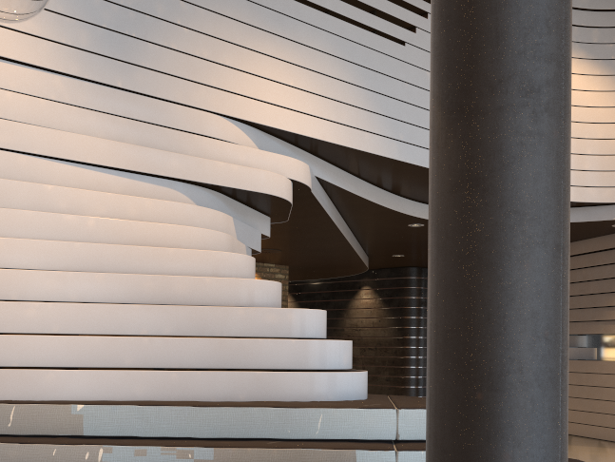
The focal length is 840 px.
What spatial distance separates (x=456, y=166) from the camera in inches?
88.9

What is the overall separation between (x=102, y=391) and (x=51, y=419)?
32 cm

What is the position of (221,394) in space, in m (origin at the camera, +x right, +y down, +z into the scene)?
(-0.46, 0.88, 4.43)

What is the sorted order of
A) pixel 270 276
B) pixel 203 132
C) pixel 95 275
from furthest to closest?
pixel 270 276
pixel 203 132
pixel 95 275

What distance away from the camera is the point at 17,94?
5028mm

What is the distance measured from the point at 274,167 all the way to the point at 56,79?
187 centimetres

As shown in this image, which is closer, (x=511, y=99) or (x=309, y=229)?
(x=511, y=99)

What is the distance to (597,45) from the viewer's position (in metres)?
9.96

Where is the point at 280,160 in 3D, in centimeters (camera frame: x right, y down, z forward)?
(-21, -54, 658)

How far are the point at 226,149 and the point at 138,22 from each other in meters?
1.06

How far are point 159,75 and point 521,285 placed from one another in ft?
13.5

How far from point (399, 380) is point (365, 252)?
3.16m

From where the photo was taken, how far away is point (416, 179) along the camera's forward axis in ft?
27.8

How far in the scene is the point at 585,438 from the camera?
11.6 m

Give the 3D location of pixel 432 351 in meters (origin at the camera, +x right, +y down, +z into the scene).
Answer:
(0.34, 0.33, 2.27)

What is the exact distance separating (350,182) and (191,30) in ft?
8.58

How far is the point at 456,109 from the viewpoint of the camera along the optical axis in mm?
2280

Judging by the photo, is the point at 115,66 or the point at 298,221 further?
the point at 298,221

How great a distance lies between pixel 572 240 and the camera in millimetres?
11565

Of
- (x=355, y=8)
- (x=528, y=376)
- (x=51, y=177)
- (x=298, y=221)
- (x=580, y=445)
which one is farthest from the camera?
(x=580, y=445)

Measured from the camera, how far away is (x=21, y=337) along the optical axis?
14.3 ft

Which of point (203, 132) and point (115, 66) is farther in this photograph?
point (203, 132)

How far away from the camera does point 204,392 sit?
14.5 ft
